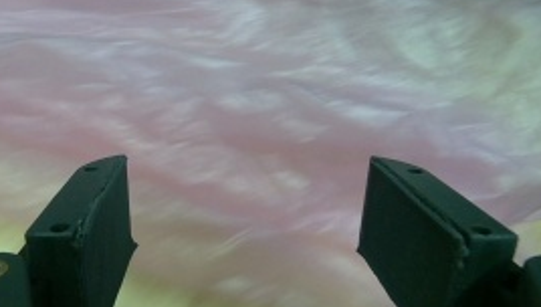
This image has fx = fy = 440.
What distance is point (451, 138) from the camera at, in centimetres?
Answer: It's roughly 18.6 cm from the lens.
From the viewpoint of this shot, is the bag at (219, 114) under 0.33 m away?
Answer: yes
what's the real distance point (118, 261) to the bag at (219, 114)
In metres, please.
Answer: Close to 0.095 m.
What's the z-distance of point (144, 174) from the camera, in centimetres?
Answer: About 15.2 cm from the camera.
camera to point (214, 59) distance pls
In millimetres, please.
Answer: Close to 193 mm.
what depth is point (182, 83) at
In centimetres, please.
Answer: Its depth is about 18.1 cm.
